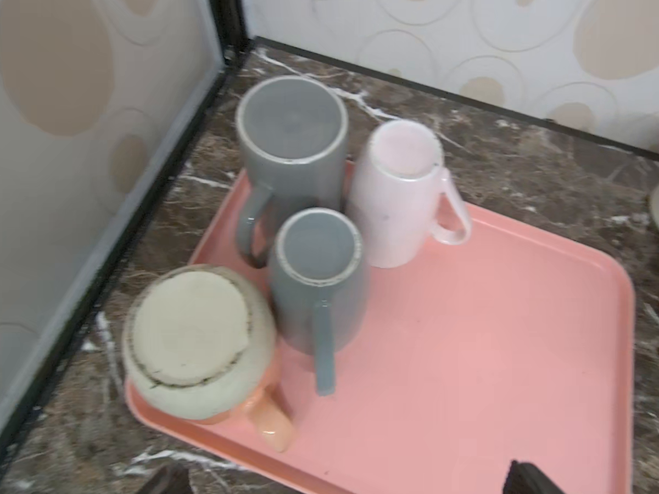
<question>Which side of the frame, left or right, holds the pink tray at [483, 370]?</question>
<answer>Right.</answer>
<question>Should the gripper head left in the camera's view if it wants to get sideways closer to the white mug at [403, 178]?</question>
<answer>No.</answer>
